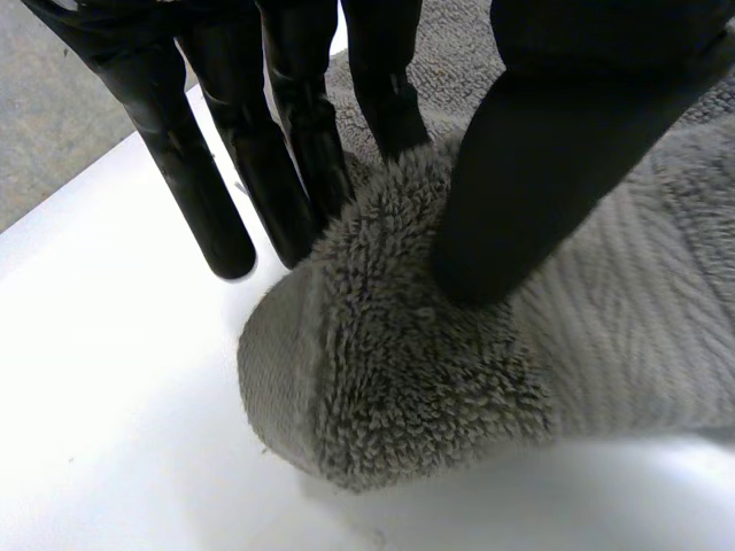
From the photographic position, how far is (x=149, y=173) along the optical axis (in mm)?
408

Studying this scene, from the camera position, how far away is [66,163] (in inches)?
20.48

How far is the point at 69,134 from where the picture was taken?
51.1cm

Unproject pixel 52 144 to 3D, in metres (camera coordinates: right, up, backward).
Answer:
(-0.358, 0.154, -0.506)

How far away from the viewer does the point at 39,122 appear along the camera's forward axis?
49.2cm

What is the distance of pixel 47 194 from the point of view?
523mm

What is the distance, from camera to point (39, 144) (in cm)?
49.9

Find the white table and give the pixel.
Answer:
(116, 403)

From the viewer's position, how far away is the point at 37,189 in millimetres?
515

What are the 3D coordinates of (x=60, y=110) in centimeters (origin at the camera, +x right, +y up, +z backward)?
(-34.4, 18.8, -49.8)

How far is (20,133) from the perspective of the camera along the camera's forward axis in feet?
1.598

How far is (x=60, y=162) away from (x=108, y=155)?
0.197 feet
